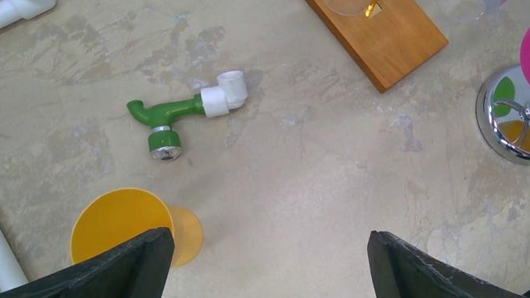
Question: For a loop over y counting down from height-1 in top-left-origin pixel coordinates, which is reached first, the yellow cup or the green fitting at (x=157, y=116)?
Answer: the yellow cup

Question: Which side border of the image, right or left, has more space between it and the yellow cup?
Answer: right

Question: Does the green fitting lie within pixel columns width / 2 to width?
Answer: no

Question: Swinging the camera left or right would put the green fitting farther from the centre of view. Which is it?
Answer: right

